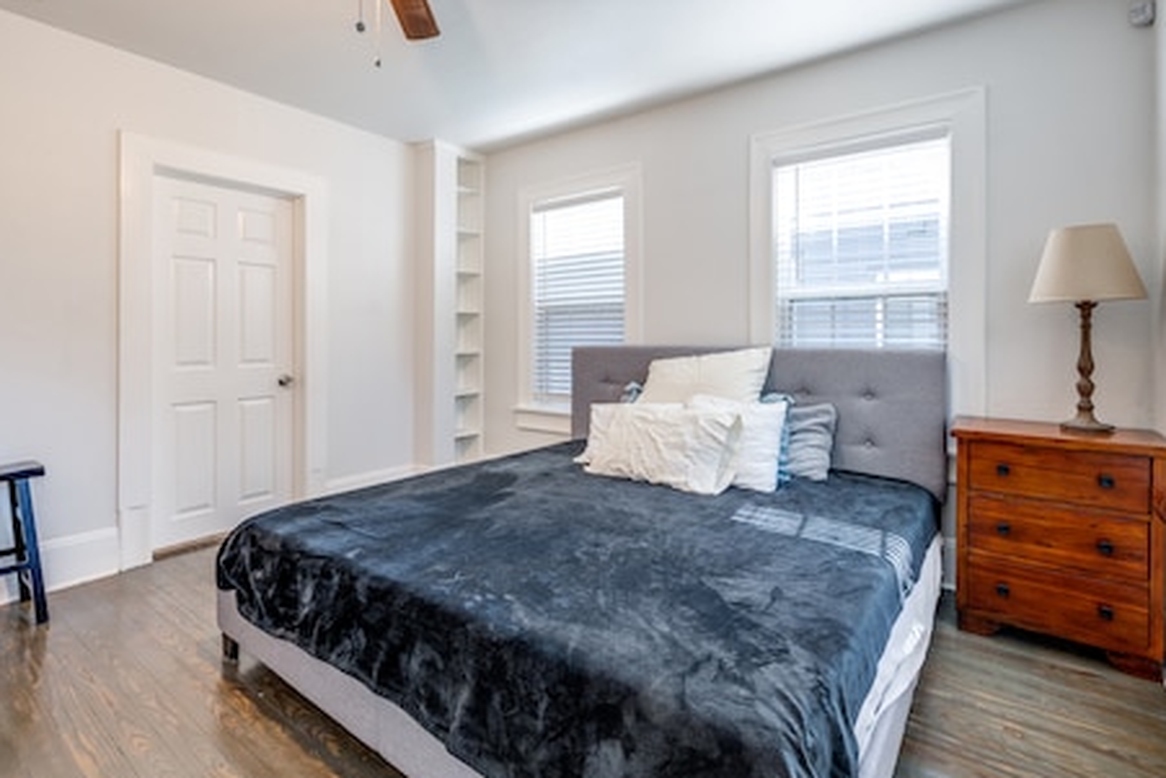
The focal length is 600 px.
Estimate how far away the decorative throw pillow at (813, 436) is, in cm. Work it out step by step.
Edge pixels: (813, 402), (807, 480)
Actual size ≈ 33.5 cm
Size in pixels = √((813 - 807)² + (480 - 402)²) = 78 px
Depth = focal length · actual size / size in pixels = 600 · 33.5 / 78 = 257.7 cm
